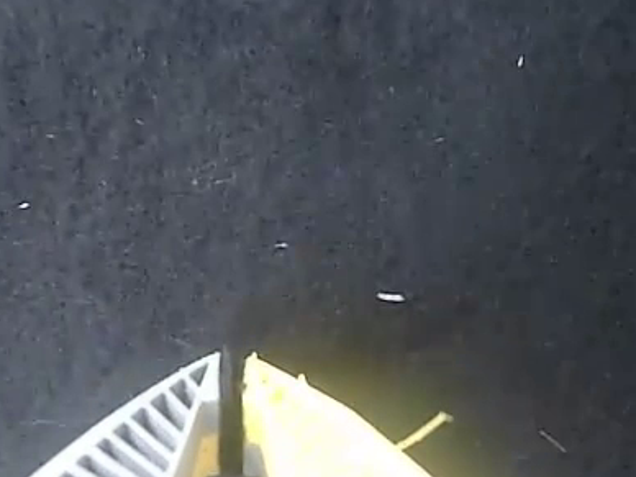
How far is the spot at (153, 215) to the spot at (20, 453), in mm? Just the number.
49
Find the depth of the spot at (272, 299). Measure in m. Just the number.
0.134
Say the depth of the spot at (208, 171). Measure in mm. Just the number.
136
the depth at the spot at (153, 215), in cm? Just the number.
13.6
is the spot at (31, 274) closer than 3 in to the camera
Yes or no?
no
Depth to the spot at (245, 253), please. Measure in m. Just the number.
0.135
